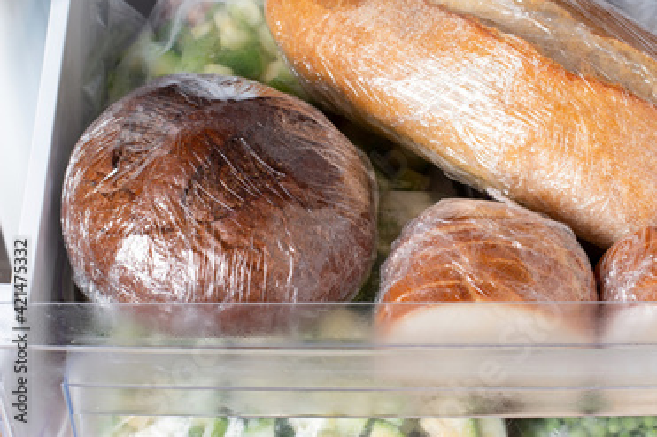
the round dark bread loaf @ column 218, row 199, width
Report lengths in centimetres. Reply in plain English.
The round dark bread loaf @ column 218, row 199 has a width of 15.0 cm.
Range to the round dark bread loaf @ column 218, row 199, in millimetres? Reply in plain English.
The camera sees the round dark bread loaf @ column 218, row 199 at a depth of 675 mm.
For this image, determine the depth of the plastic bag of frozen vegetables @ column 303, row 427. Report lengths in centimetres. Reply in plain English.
From the viewpoint of this photo, the plastic bag of frozen vegetables @ column 303, row 427 is 66.7 cm away.
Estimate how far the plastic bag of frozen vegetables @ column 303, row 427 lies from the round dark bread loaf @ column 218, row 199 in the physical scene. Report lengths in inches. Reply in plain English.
The round dark bread loaf @ column 218, row 199 and the plastic bag of frozen vegetables @ column 303, row 427 are 4.6 in apart.
